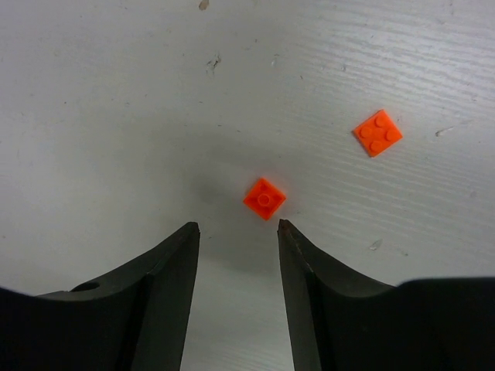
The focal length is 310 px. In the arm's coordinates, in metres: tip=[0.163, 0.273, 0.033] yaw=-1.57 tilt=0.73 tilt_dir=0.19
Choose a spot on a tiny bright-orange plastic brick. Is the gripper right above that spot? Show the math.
Tiny bright-orange plastic brick: pixel (377, 133)
Spot straight below the gripper: (243, 220)
Gap right in the image ≈ 0.064 m
Gap up in the image ≈ 0.044 m
Image right, in the arm's axes = (cos(yaw), sin(yaw)) = (cos(-1.57), sin(-1.57)) = (0.001, -1.000)
Image up, in the arm's axes = (-sin(yaw), cos(yaw)) = (1.000, 0.001)
Move = gap right · image right + gap up · image up = 0.064 · (0.001, -1.000) + 0.044 · (1.000, 0.001) = (0.044, -0.064) m
Goal = tip + move = (0.163, 0.273) + (0.044, -0.064) = (0.207, 0.209) m
Length of the move = √(0.044² + (-0.064)²) = 0.078 m
Lined up (within 0.02 m)? 0.078 ≥ 0.02, so no
